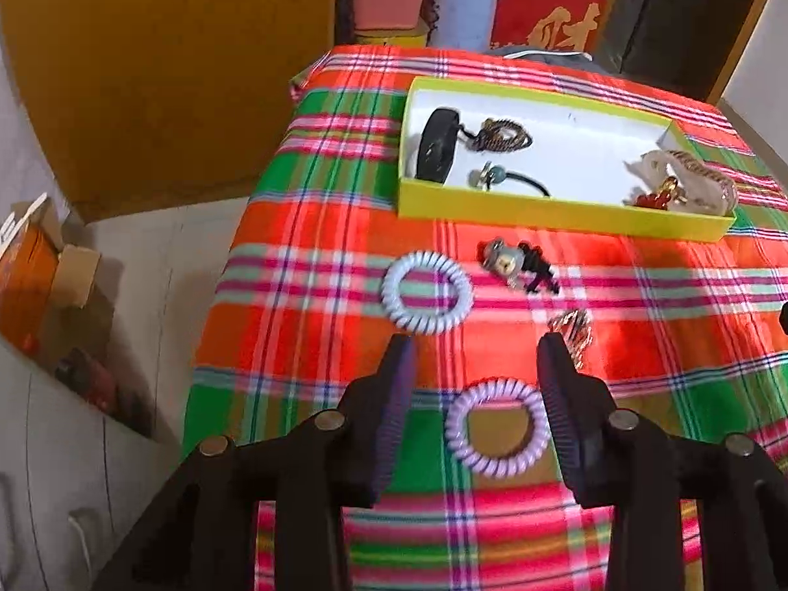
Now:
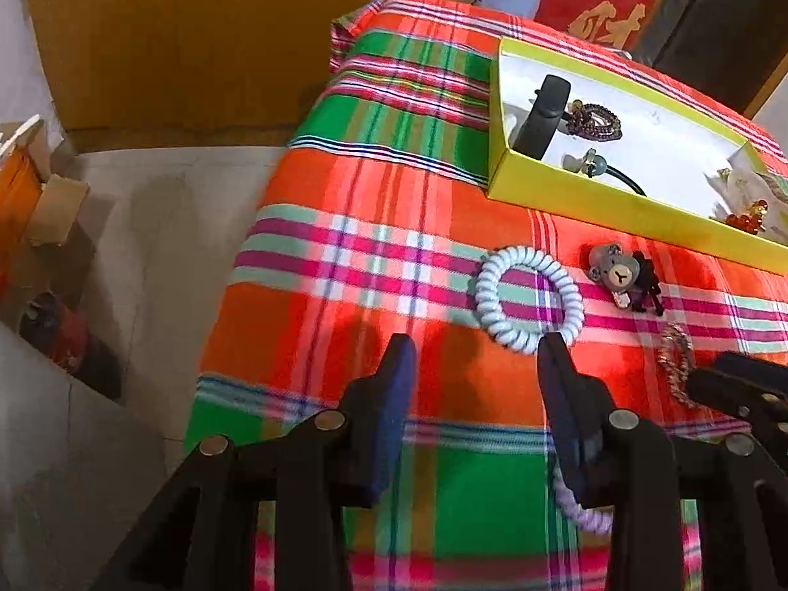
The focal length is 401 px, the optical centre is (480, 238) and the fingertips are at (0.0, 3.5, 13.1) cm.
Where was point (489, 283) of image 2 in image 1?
[390, 282]
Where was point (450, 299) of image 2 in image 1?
[365, 297]
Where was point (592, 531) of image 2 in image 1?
[480, 472]
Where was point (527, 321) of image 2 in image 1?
[425, 308]
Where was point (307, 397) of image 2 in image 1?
[262, 382]
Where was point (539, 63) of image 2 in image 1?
[452, 93]
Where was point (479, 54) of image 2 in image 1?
[403, 94]
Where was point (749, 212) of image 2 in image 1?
[659, 190]
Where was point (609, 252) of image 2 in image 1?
[495, 246]
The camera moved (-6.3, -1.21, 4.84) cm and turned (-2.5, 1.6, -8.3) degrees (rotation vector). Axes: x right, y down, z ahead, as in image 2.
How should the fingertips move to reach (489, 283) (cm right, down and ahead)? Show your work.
Match in image 1: (390, 282)
Lens distortion: small
With the camera's turn undone = (390, 282) rotated by (2.5, -1.6, 8.3) degrees = (374, 250)
Disparity in x = 374 − 489 = -115 px
Pixels from centre = 374 − 480 = -106 px
Depth = (focal length × move right − pixels from centre × move ahead) / disparity = (401 × (-6.3) − (-106) × 4.84) / (-115) = (-2526.3 − (-513.04)) / (-115) = -2013.26 / (-115) = 17.5 cm
Right of the camera = (x − centre x) × depth / focal length = (489 − 480) × 17.5 / 401 = 0.4 cm
Down from the camera = (y − centre y) × depth / focal length = (283 − 238) × 17.5 / 401 = 2.0 cm
From the fingertips = (right, down, depth) − fingertips = (0.4, 2.0, 17.5) − (0.0, 3.5, 13.1) = (0.4, -1.5, 4.4) cm
Would closing now pinch that exact spot? no
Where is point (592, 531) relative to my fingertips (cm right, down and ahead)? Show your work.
Match in image 1: (480, 472)
Lens distortion: too large to triangulate
Depth by eye ≈ 12.4 cm
Right of the camera ≈ 4.5 cm
Down from the camera ≈ 11.7 cm
From the fingertips = (right, down, depth) − fingertips = (4.5, 11.7, 12.4) − (0.0, 3.5, 13.1) = (4.5, 8.2, -0.7) cm
Would closing now pinch that exact spot? no
